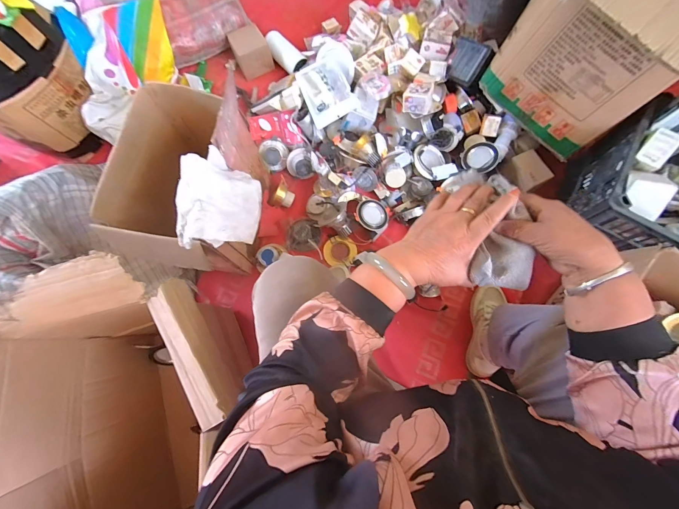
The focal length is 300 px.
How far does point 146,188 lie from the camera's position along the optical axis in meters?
0.689

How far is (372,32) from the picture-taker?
0.974m

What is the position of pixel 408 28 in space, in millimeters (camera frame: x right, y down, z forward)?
(221, -719, 938)

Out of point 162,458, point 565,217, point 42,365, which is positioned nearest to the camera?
point 565,217

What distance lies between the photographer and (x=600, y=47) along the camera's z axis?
2.069ft

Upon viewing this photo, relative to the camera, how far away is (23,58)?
0.740 m

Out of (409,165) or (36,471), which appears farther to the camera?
(409,165)

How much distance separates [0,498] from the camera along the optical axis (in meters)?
0.426

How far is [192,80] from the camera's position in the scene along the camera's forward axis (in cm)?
101.1

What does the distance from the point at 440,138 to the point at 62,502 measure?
45.54 inches

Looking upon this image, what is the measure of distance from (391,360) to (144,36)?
126.0 centimetres

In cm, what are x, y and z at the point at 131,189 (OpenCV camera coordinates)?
(-45.2, -14.1, 64.5)

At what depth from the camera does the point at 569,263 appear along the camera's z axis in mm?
325

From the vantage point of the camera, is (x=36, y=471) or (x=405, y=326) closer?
(x=36, y=471)

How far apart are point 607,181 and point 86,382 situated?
122.2 centimetres

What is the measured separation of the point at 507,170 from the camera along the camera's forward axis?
851mm

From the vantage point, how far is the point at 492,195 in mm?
372

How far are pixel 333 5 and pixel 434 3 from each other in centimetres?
44.0

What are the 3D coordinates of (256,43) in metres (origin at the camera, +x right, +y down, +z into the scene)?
(-0.296, -0.758, 1.059)

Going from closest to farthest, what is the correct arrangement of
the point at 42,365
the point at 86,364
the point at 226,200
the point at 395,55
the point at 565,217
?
the point at 565,217 < the point at 226,200 < the point at 42,365 < the point at 86,364 < the point at 395,55

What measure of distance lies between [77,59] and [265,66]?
55.5 cm

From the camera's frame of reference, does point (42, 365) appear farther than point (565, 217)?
Yes

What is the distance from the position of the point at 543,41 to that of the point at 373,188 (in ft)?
1.725
